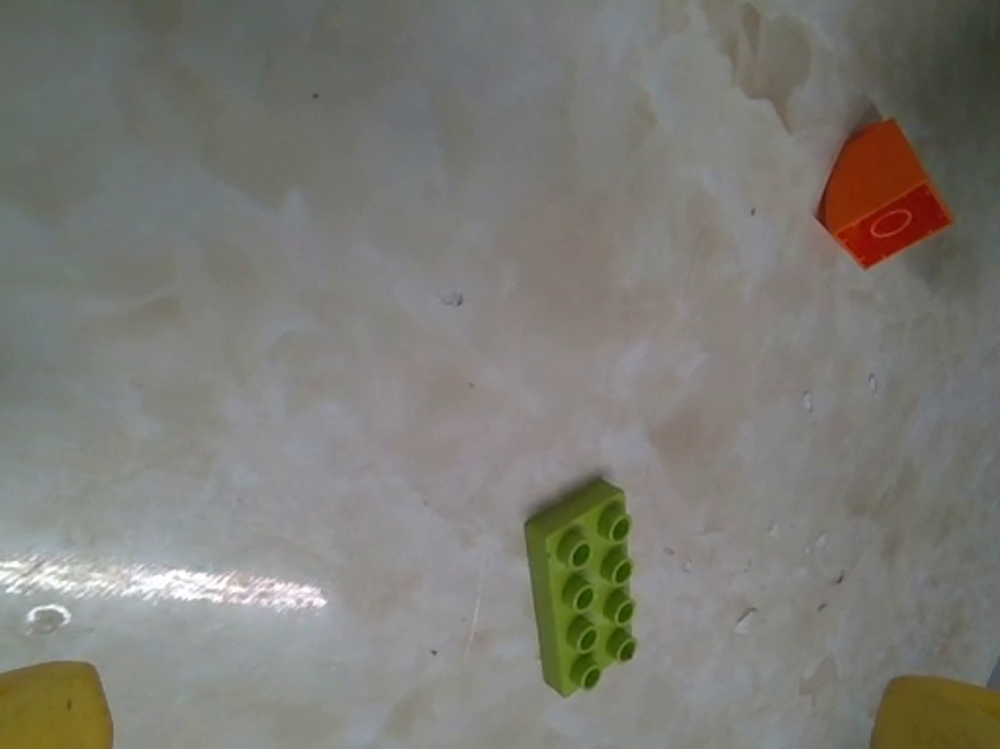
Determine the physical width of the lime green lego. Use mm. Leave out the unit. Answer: 30
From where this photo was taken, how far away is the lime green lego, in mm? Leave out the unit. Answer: 214
